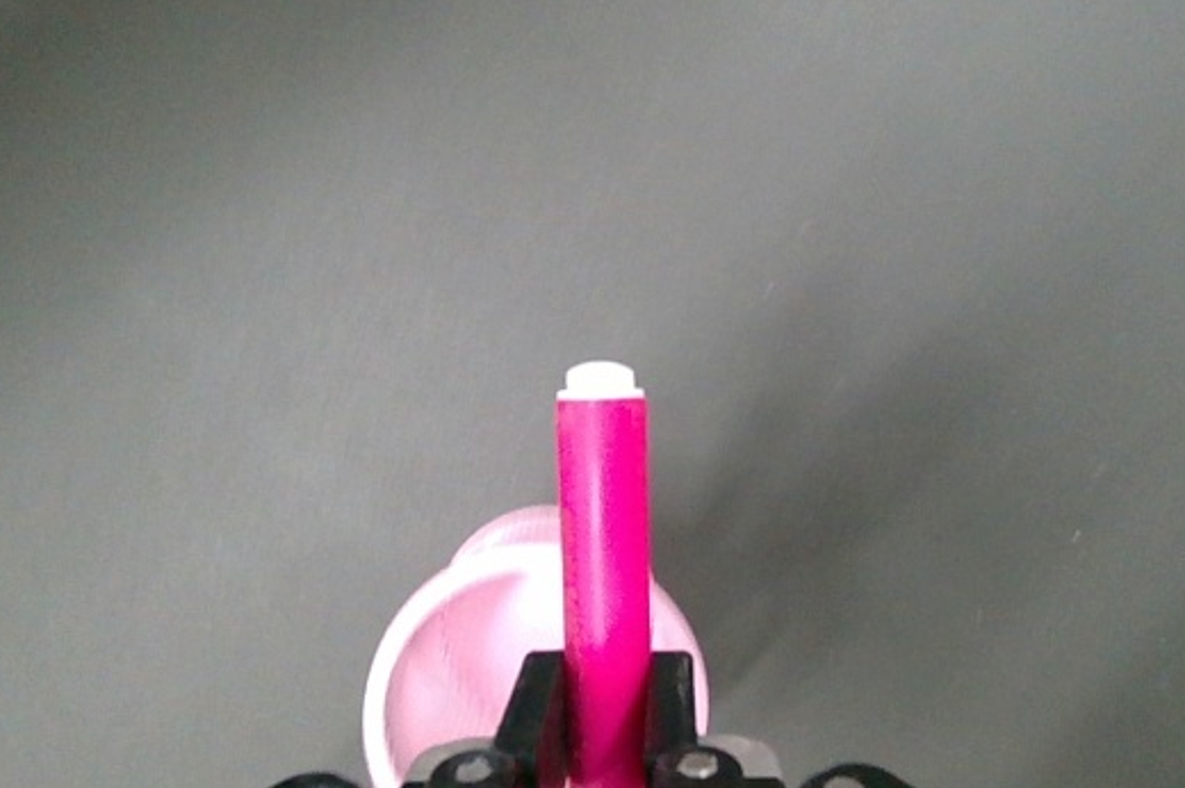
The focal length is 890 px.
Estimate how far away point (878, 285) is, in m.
0.337
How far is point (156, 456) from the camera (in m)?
0.310
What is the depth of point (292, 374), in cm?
31.5
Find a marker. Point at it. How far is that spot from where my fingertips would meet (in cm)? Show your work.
Where the fingertips would meet: pixel (610, 742), depth ≈ 16.4 cm
Marker: pixel (607, 536), depth ≈ 14.6 cm
Forward = object depth - fingertip depth = 14.6 - 16.4 = -1.8 cm
Right of the fingertips ≈ 0.1 cm
Down from the fingertips ≈ -4.1 cm
Straight-line distance = sqrt(forward^2 + right^2 + down^2) = sqrt((-1.8)^2 + 0.1^2 + (-4.1)^2) = 4.5 cm
